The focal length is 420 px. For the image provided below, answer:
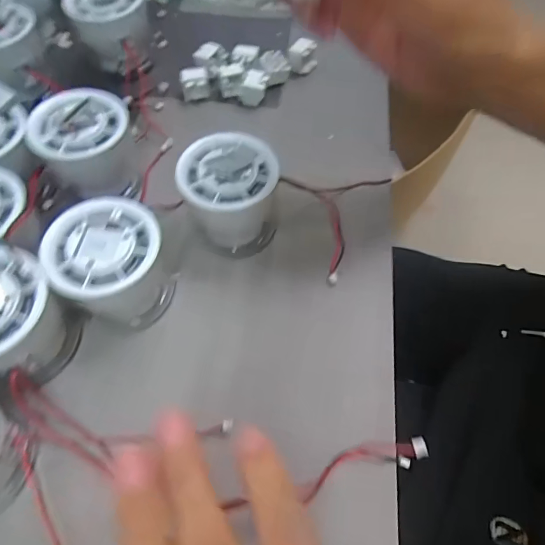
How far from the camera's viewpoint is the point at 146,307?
0.252 m

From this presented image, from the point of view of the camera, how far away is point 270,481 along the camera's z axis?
0.142m

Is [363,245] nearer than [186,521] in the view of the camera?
No

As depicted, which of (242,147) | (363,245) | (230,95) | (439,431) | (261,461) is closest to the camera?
(261,461)

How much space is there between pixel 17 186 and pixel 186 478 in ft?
0.604

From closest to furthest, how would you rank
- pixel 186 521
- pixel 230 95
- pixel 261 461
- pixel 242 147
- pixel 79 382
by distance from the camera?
1. pixel 186 521
2. pixel 261 461
3. pixel 79 382
4. pixel 242 147
5. pixel 230 95

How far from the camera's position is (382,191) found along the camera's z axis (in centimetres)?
29.1

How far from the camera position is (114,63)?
34.8 cm

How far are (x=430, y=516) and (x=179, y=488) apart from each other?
12.45 inches

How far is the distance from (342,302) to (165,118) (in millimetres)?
219

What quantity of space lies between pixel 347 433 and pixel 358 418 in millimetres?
10

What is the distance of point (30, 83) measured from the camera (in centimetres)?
31.3

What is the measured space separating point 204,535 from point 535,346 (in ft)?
1.329

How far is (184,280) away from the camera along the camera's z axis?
0.853ft

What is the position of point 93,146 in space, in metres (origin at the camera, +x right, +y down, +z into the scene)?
(-0.105, -0.074, 0.244)

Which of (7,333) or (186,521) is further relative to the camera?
(7,333)

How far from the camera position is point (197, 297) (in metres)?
0.258

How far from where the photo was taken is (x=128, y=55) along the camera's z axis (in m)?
0.335

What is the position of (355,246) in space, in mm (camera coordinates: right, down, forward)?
(54, -17, 272)

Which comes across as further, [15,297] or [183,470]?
[15,297]

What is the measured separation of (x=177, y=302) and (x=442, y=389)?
315 mm

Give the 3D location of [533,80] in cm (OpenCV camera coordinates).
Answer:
(13.5, -10.0, 21.6)

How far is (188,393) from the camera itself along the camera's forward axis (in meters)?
0.232
